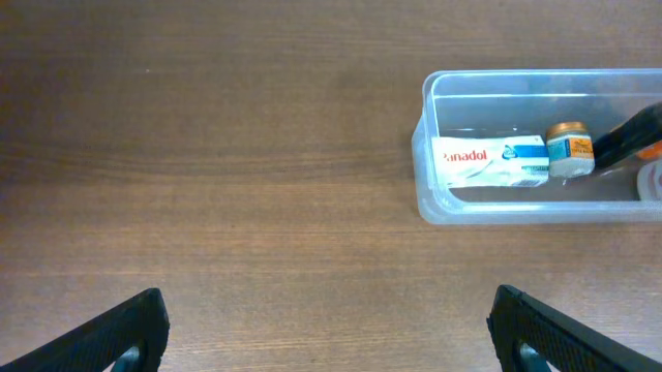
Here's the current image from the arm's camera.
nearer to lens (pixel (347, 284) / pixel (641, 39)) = Pixel (347, 284)
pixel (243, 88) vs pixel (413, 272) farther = Pixel (243, 88)
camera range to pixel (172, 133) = 38.8 cm
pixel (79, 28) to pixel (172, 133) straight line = 21.1 cm
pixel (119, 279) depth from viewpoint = 33.4 cm
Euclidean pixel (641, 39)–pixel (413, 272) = 45.3 cm
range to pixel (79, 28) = 43.5 cm
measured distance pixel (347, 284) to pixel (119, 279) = 22.8 cm
